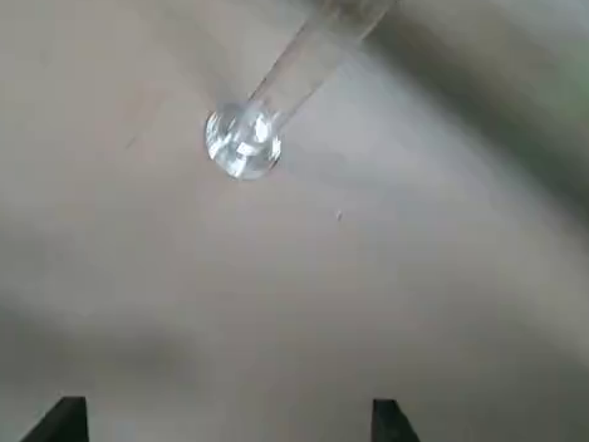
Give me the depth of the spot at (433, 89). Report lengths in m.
It's about 0.517 meters away.
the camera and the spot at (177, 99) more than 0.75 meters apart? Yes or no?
no
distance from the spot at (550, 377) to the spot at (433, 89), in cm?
Around 29.6 centimeters.
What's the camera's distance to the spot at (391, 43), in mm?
I'd say 510 millimeters.
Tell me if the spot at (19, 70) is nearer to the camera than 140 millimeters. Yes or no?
no
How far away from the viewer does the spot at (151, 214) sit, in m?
0.310 meters from the camera.
